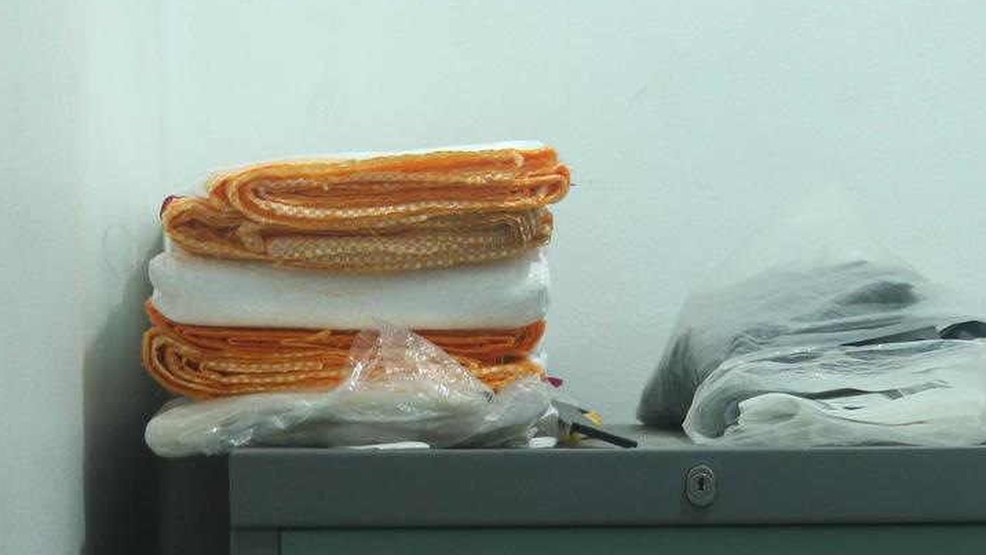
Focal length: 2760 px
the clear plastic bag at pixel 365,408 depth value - 1.40 m
